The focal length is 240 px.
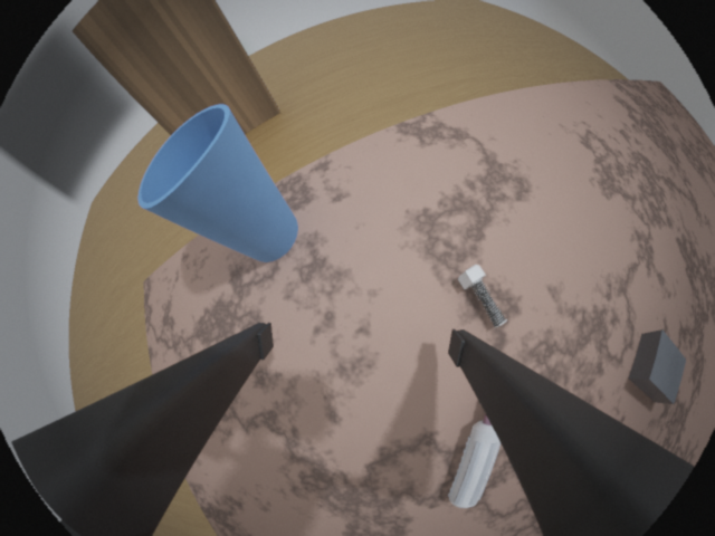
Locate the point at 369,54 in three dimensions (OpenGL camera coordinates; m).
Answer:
(0.108, 1.970, -1.631)

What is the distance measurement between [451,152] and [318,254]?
0.476 ft

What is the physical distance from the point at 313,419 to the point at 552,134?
1.128 feet

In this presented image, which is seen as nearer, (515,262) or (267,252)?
(515,262)

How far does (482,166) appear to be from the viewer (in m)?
0.177

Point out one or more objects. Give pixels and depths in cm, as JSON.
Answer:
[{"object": "cup", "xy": [219, 188], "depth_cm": 10.1}, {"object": "screwdriver", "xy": [475, 465], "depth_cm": 9.6}, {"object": "bolt", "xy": [476, 284], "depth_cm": 14.0}]

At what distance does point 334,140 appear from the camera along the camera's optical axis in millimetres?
1271

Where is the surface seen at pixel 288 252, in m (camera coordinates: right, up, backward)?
(-0.055, 0.012, -0.189)

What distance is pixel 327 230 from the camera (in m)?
0.187

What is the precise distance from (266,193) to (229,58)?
1.686m

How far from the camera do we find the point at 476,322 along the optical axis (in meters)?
0.142

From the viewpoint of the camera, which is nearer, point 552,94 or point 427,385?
point 427,385

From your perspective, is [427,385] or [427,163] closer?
[427,385]

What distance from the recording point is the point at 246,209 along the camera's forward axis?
0.411ft

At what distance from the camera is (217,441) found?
5.88 inches

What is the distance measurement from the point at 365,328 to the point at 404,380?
43 millimetres

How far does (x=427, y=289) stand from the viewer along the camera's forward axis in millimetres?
157

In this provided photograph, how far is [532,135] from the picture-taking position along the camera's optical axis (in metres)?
0.176
